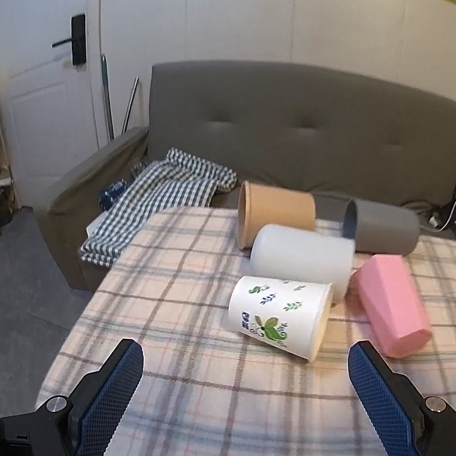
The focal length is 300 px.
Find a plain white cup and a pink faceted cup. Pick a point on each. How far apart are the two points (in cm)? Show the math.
Plain white cup: at (301, 259), depth: about 28.7 cm
Pink faceted cup: at (392, 312), depth: about 24.8 cm
Difference across the image: about 9.6 cm
Depth difference = 28.7 - 24.8 = 3.9 cm
Straight-line distance = sqrt(difference across the image^2 + depth difference^2) = sqrt(9.6^2 + 3.9^2) = 10.4 cm
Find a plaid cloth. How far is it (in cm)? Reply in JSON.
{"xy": [207, 396], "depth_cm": 22.9}
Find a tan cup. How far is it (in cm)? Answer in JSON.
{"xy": [275, 213], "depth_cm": 34.1}
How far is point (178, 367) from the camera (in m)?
0.249
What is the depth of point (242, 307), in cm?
25.2
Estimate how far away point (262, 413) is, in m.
0.219
